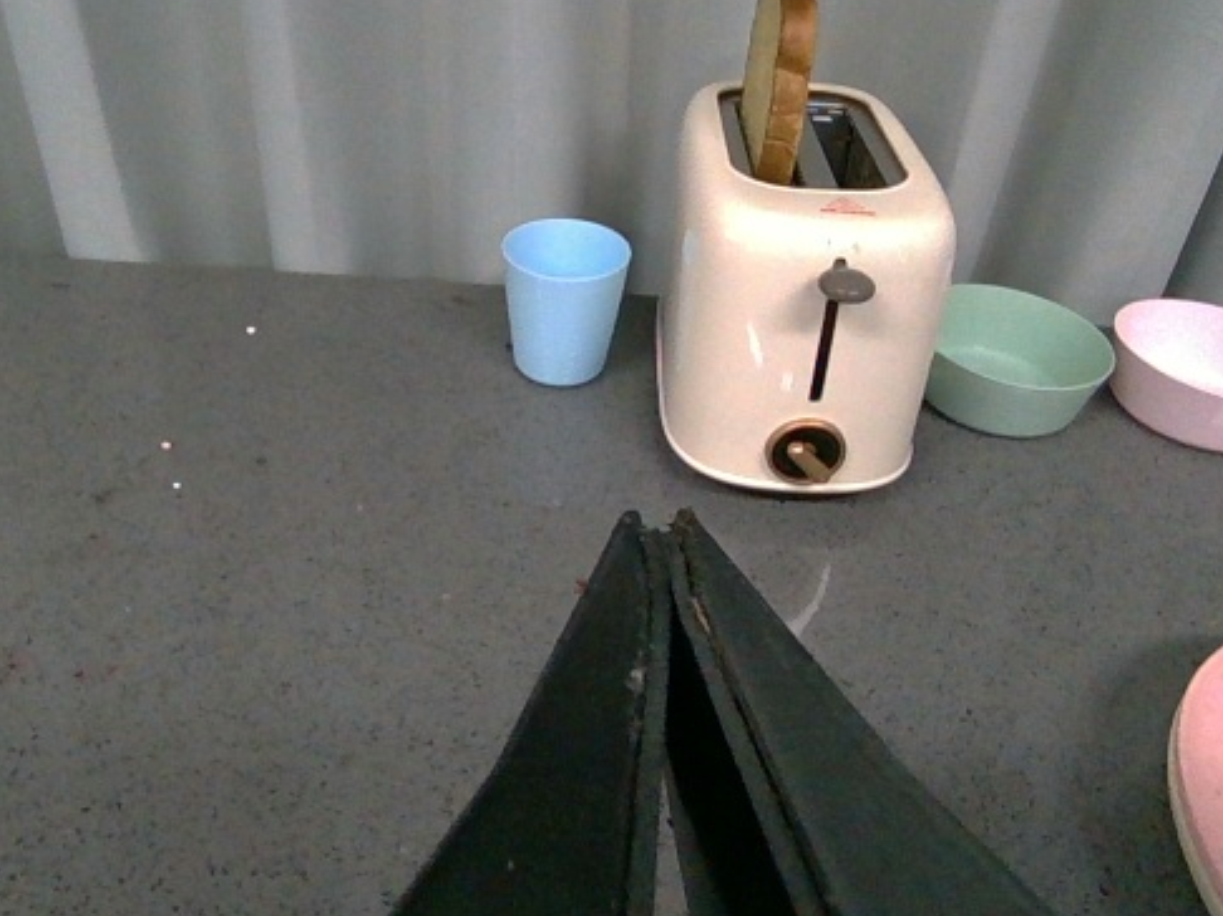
[request] More than 22 centimeters wide: is that true of the toaster at pixel (801, 303)?
A) No B) Yes
[reply] A
